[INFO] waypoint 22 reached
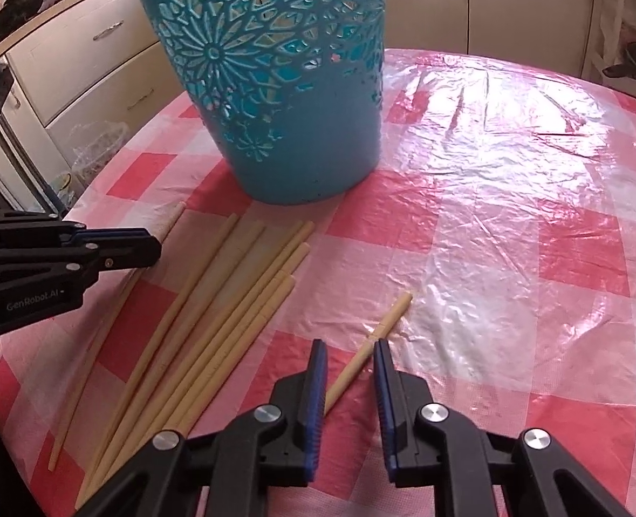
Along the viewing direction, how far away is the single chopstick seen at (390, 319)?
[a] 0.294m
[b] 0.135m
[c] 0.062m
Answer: [b] 0.135m
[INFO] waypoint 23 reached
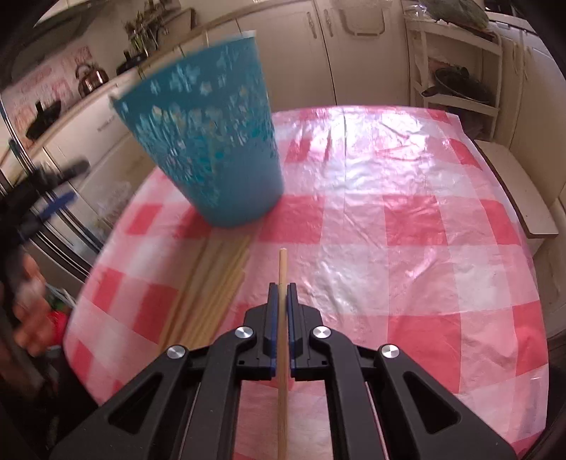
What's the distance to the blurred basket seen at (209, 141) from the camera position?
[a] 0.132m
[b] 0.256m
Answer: [a] 0.132m
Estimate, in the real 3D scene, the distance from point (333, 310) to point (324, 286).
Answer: 0.020m
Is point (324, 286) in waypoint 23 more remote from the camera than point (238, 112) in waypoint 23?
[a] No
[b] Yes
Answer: [b] Yes
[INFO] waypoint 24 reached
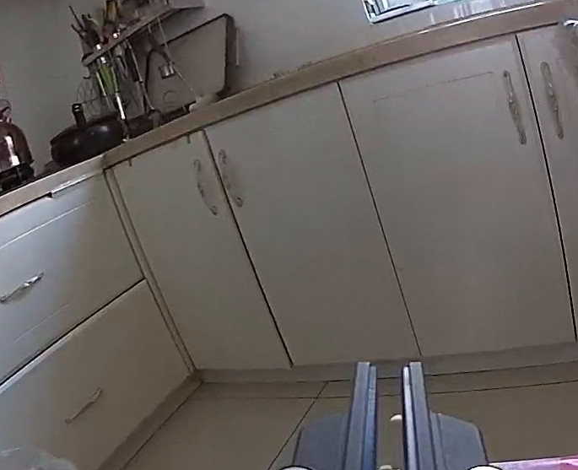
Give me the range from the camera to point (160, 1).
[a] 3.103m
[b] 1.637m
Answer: [b] 1.637m
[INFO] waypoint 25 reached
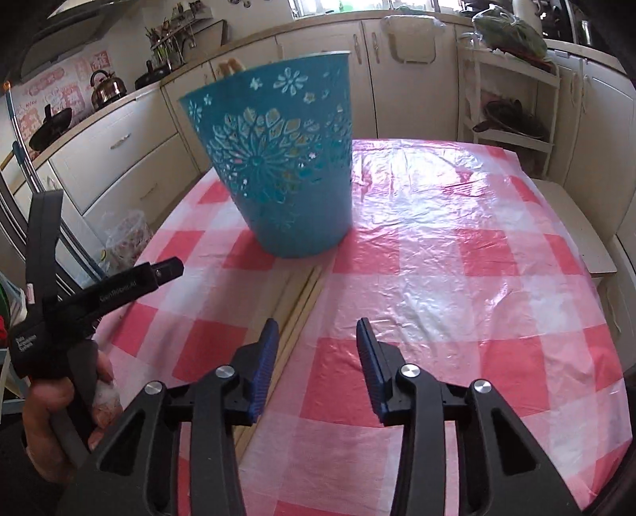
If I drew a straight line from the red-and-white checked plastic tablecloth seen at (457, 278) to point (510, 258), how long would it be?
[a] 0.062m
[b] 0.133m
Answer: [a] 0.062m
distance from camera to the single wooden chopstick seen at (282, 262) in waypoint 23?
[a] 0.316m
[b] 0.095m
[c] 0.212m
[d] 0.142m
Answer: [d] 0.142m
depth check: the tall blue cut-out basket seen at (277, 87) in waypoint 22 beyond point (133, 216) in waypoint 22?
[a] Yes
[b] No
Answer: [b] No
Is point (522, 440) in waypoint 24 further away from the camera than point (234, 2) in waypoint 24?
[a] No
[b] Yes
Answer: [a] No
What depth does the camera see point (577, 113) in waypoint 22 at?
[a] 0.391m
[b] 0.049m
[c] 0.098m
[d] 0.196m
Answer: [d] 0.196m
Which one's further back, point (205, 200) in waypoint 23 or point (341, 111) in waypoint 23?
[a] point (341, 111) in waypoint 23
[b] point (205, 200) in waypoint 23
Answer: [a] point (341, 111) in waypoint 23
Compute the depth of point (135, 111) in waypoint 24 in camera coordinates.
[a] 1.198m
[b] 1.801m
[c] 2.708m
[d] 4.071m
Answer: [b] 1.801m
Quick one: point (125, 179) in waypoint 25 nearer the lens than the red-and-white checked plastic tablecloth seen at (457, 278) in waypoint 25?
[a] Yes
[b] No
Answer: [b] No
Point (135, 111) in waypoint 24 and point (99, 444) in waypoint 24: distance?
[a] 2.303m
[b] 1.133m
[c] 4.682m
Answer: [b] 1.133m
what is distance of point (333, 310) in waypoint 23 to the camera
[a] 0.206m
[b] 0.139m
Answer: [b] 0.139m
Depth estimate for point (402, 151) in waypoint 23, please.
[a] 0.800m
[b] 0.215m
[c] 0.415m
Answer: [b] 0.215m
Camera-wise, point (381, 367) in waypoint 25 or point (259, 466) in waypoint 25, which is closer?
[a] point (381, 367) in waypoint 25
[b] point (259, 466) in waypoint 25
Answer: [a] point (381, 367) in waypoint 25
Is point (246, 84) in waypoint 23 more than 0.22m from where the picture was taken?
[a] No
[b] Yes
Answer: [a] No
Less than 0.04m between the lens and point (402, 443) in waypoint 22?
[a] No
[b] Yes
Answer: [a] No
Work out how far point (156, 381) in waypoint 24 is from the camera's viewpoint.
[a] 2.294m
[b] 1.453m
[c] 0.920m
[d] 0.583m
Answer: [b] 1.453m
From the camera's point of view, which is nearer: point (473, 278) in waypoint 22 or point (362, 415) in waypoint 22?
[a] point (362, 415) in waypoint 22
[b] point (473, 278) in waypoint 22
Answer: [a] point (362, 415) in waypoint 22
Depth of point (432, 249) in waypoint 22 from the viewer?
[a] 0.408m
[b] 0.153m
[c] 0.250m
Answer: [b] 0.153m
